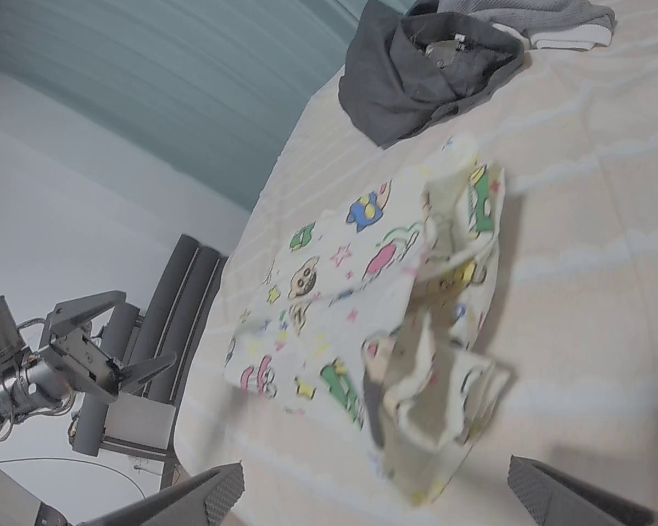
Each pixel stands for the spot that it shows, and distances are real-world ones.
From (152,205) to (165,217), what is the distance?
0.129 meters

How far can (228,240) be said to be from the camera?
2338 millimetres

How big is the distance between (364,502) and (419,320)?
0.416 ft

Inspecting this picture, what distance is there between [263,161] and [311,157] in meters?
1.597

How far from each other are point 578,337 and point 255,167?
2.288 metres

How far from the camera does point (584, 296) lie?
0.109 m

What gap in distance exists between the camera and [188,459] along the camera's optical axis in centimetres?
40.5

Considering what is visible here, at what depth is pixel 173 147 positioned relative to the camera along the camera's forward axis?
78.80 inches

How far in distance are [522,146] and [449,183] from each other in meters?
0.096

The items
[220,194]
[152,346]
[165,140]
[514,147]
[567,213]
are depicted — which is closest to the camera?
[567,213]

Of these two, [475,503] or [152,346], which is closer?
[475,503]

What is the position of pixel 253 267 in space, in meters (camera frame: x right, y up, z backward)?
(-0.149, -0.007, -0.565)

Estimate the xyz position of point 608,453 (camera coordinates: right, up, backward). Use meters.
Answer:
(0.115, -0.073, -0.064)

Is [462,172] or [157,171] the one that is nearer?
[462,172]

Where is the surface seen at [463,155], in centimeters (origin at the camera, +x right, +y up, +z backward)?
(8.4, 7.3, -17.0)

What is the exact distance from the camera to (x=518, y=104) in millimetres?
226

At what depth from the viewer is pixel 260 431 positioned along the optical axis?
0.269 m

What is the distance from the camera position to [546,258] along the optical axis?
13.7 centimetres

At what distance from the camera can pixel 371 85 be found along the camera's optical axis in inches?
13.48

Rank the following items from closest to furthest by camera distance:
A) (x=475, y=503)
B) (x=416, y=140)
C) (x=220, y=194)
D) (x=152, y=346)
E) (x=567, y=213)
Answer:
(x=475, y=503) < (x=567, y=213) < (x=416, y=140) < (x=152, y=346) < (x=220, y=194)

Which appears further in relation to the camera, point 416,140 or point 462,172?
point 416,140

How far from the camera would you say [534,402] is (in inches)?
4.03
